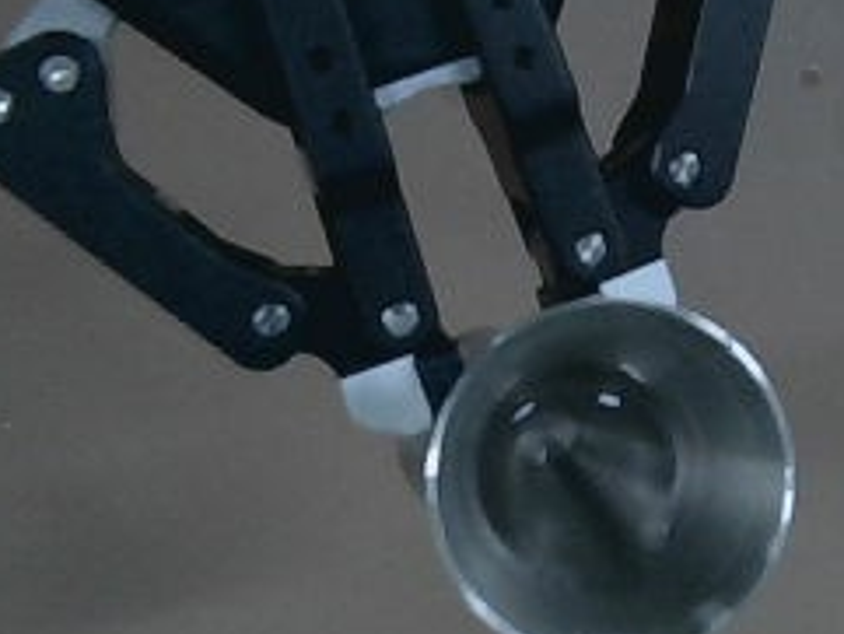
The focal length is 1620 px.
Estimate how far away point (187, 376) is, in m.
0.46
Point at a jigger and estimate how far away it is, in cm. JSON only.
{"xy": [611, 492], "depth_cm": 24.1}
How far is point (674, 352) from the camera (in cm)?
22.7
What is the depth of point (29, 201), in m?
0.24
